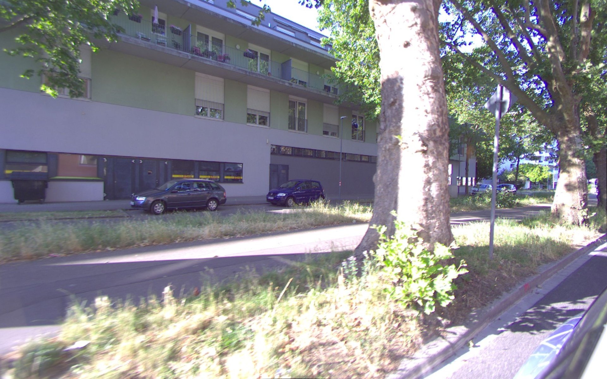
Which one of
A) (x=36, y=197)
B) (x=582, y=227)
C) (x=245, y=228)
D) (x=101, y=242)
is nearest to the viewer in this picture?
(x=101, y=242)

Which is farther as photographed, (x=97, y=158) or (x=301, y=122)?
(x=301, y=122)

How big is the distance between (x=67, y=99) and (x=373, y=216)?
58.6 ft

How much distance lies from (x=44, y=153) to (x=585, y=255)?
68.8 ft

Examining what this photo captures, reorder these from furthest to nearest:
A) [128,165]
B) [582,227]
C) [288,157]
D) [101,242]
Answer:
[288,157]
[128,165]
[582,227]
[101,242]

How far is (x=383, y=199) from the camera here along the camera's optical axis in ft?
13.4

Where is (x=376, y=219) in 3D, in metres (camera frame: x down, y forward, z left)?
(0.41, 4.08, -1.00)

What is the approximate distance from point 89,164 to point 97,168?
403mm

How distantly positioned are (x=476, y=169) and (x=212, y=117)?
140 ft

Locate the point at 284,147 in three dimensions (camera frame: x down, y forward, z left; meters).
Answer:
(-3.07, 26.39, 1.29)

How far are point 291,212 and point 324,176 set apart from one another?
16.8 meters

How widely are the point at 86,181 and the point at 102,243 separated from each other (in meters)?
13.2

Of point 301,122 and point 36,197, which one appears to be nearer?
point 36,197

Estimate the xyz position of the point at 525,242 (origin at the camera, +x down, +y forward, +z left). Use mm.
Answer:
(1212, 7047, -5086)

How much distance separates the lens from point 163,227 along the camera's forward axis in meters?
6.76

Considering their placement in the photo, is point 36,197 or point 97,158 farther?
point 97,158

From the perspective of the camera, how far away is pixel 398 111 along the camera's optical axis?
3.93 m

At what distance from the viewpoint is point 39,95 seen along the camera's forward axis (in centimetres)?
1514

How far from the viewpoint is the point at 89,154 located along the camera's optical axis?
54.4 ft

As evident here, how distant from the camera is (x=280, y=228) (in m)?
8.06

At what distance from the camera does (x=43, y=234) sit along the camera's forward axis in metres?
5.84

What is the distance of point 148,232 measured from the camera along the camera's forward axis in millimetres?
6217

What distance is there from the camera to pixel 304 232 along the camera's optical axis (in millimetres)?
7550
